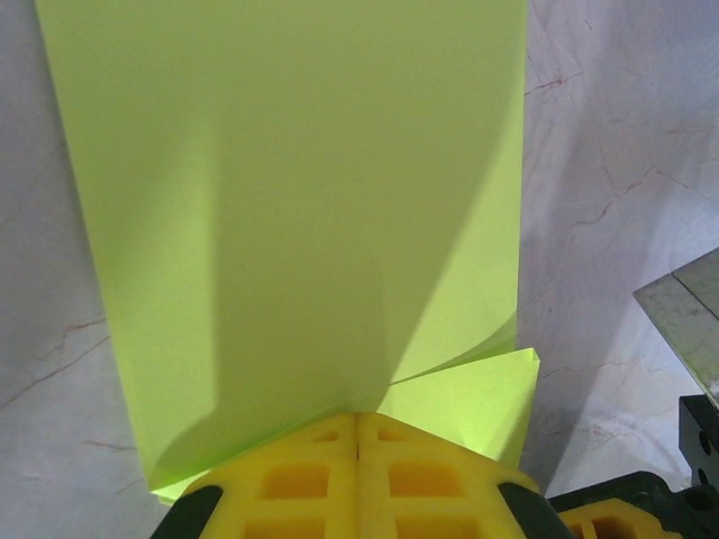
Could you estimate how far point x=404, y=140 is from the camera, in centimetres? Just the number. 9.3
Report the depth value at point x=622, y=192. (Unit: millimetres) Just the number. 163
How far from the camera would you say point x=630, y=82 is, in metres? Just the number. 0.155
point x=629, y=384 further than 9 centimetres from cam yep
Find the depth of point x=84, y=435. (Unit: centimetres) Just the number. 6.3
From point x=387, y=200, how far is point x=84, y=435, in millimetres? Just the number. 66
